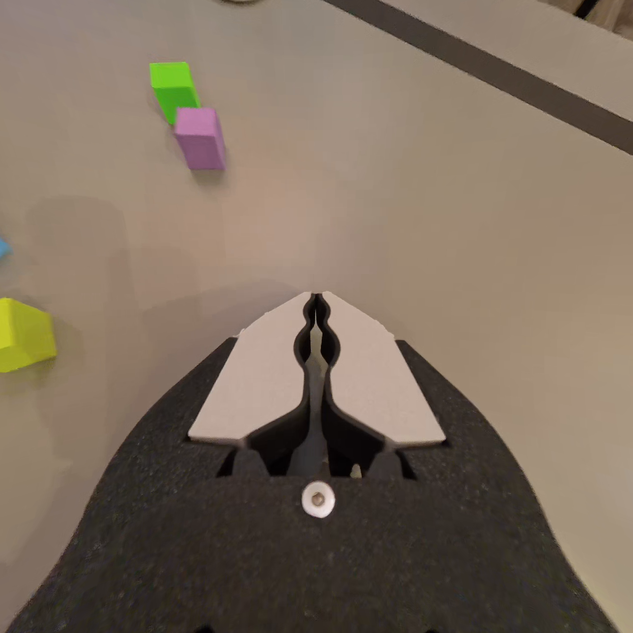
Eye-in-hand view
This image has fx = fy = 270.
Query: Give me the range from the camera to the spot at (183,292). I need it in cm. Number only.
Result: 16.3
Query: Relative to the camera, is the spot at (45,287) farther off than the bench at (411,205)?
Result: no
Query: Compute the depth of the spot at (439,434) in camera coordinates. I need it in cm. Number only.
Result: 6.5
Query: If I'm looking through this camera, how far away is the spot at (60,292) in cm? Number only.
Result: 15.7
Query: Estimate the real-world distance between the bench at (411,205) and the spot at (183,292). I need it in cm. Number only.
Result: 17.3
